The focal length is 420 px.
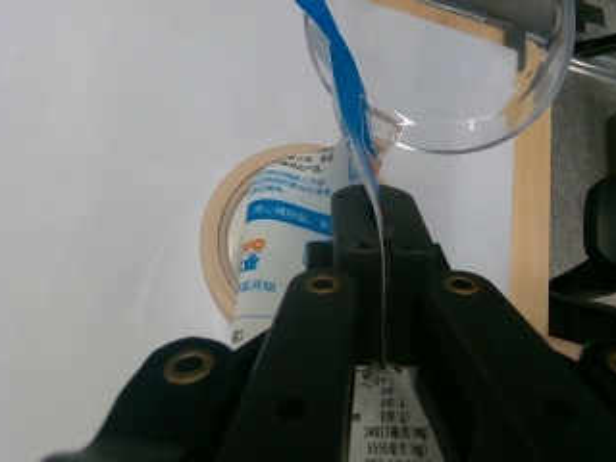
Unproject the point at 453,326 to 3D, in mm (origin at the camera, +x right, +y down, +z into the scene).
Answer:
(24, 15, 66)

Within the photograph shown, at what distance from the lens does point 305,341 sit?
0.209ft

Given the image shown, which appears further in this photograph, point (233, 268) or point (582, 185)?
point (582, 185)

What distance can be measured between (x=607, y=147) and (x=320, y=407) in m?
1.457

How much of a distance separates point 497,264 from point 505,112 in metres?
0.164

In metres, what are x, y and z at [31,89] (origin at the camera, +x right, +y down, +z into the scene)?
(-0.159, -0.082, 0.253)

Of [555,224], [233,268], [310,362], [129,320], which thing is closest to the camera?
[310,362]

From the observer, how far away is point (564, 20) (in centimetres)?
10.3

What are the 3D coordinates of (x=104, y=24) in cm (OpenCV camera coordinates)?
(-12.7, -13.0, 27.1)

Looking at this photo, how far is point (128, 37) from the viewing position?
0.271m

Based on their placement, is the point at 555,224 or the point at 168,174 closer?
the point at 168,174

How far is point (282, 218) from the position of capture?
0.433 ft

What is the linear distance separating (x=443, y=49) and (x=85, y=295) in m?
0.294

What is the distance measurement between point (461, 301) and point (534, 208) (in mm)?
261

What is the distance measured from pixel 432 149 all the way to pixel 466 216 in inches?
5.69

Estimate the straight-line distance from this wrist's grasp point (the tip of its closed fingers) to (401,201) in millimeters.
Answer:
13

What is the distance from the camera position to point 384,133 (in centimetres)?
15.2

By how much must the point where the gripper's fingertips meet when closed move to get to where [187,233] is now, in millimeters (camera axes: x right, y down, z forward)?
(-81, 6, 136)

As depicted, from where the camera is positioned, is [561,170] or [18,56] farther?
[561,170]

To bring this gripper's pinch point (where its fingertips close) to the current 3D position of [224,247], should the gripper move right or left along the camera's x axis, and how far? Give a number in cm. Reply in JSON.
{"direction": "left", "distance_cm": 4.2}

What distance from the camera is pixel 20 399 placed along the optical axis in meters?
0.210

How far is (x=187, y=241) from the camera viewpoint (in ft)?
0.795

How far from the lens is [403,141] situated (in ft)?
0.497

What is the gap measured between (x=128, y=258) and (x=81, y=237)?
0.087 ft

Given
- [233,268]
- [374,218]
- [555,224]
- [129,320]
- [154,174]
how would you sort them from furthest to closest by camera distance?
1. [555,224]
2. [154,174]
3. [129,320]
4. [233,268]
5. [374,218]

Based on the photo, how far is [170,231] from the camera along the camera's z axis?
242mm

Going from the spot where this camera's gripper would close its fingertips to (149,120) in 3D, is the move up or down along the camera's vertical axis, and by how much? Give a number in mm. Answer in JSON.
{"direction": "up", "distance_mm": 62}
